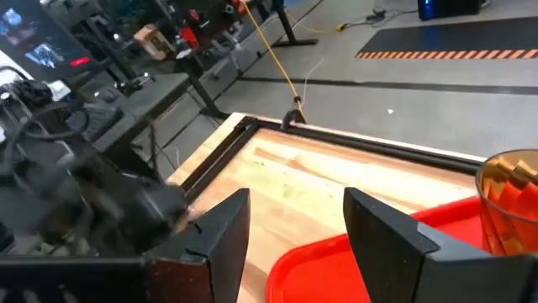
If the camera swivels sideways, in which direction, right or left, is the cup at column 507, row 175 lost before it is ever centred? left
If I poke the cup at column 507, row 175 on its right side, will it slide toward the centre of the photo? yes
